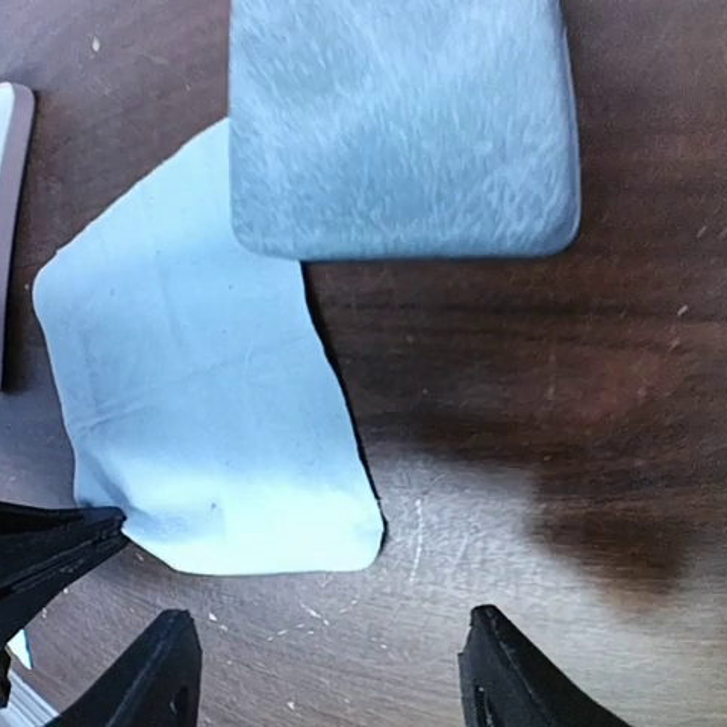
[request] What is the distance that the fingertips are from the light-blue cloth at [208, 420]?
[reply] 8.1 cm in a straight line.
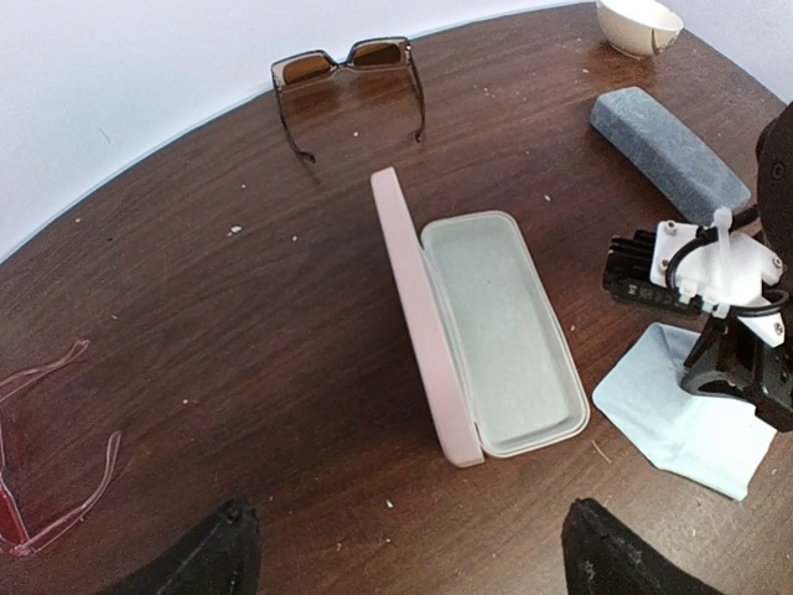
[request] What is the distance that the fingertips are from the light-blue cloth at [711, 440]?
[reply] 24.2 cm in a straight line.
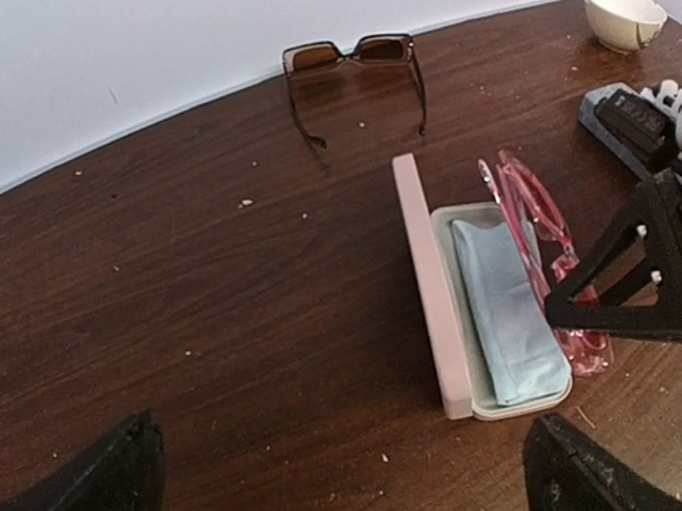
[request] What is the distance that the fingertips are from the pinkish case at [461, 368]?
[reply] 11.9 cm in a straight line.
